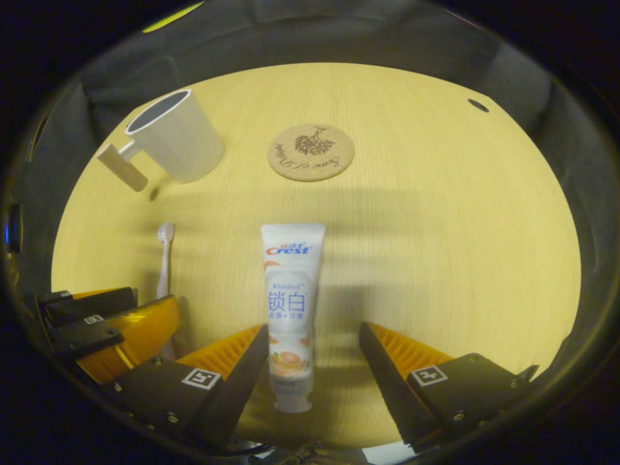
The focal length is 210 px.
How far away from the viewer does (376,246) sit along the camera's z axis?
0.530 feet

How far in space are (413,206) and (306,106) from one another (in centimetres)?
20.7

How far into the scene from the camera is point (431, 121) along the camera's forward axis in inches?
8.67

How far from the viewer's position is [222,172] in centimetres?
20.5

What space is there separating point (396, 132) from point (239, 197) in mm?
194

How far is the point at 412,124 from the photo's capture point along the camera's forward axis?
0.711 ft

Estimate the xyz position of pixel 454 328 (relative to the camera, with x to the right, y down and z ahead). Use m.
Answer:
(0.120, 0.085, 0.128)

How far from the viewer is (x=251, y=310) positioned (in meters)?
0.151

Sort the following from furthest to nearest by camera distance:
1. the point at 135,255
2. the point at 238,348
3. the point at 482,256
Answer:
the point at 135,255 → the point at 482,256 → the point at 238,348

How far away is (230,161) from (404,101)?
27.1 cm

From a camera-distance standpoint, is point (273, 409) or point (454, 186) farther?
point (454, 186)

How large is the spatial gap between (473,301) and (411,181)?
13.7cm

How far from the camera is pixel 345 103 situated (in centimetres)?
24.3

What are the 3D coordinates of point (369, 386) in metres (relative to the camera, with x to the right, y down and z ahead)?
(0.048, 0.133, 0.118)

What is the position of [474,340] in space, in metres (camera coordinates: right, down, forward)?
(0.146, 0.101, 0.120)

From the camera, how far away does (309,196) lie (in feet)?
0.602

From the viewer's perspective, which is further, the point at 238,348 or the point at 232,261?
the point at 232,261

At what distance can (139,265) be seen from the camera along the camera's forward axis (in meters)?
0.172

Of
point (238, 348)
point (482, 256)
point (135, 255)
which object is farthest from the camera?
point (135, 255)

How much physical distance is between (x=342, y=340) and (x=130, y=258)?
241 mm

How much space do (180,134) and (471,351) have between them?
0.331m

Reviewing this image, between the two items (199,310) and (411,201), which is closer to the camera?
(199,310)

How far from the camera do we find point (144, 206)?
20.1 cm
